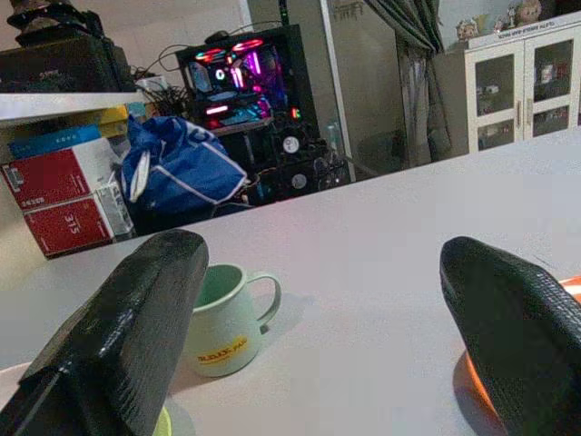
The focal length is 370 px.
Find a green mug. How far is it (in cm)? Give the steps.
Pixel: (227, 313)
Opposite edges: (212, 377), (247, 275)
Size in pixels = sqrt((247 - 212)^2 + (377 - 275)^2) = 108 px
True size: about 9.6 cm
Depth = focal length * true size / size in pixels = 370 * 9.6 / 108 = 32.9 cm
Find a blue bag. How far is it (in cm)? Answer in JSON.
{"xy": [177, 173], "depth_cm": 82.8}
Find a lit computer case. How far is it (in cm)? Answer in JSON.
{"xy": [241, 78], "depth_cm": 126.1}
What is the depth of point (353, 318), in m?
0.366
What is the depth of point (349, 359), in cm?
31.8
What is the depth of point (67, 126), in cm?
85.2
